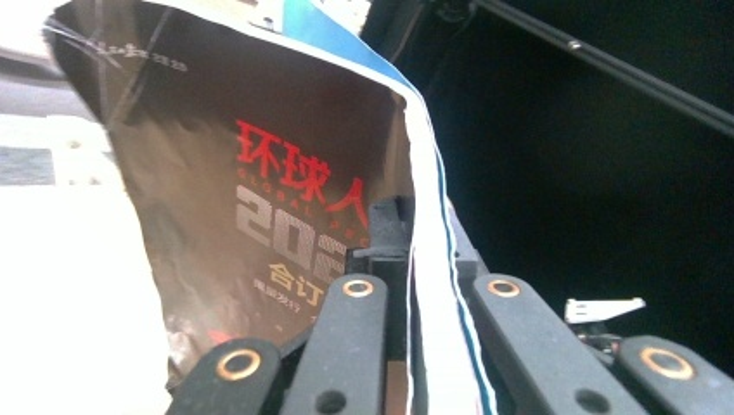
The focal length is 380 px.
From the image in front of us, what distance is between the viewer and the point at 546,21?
4.097ft

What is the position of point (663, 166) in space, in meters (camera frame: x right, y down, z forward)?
(0.836, -0.116, 1.050)

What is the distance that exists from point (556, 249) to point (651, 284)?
27.6 cm

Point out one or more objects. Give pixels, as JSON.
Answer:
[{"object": "magazine", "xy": [262, 215]}]

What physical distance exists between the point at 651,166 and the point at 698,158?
10.2cm

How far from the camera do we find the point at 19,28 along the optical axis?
111.8cm

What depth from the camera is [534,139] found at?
131.5 centimetres

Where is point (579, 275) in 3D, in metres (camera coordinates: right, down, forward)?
(0.699, 0.225, 1.236)

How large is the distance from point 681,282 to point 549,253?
35.7 cm

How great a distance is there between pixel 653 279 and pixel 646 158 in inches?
14.05

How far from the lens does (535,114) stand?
51.27 inches

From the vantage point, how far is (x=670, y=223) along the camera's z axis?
1.056m

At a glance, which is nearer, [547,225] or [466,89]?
[547,225]

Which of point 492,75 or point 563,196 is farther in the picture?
point 492,75

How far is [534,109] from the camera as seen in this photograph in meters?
1.308

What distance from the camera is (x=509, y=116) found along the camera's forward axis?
138.0 cm

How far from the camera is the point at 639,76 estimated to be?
3.461 feet

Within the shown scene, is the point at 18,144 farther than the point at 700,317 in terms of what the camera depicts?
Yes
